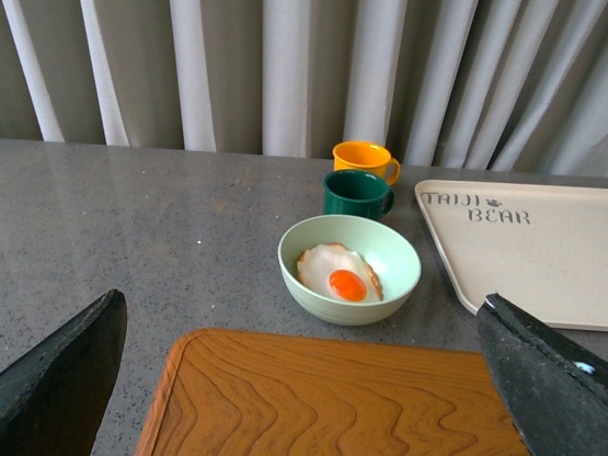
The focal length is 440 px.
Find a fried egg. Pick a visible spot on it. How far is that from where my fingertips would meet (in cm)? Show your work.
Where the fingertips would meet: pixel (297, 305), depth ≈ 10.2 cm
Fried egg: pixel (333, 272), depth ≈ 41.8 cm
Forward = object depth − fingertip depth = 41.8 − 10.2 = 31.6 cm
Right of the fingertips ≈ 6.2 cm
Down from the fingertips ≈ 3.5 cm
Straight-line distance = √(forward² + right² + down²) = √(31.6² + 6.2² + 3.5²) = 32.4 cm
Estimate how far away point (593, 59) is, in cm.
58.2
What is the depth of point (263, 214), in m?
0.56
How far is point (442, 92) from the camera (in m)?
0.61
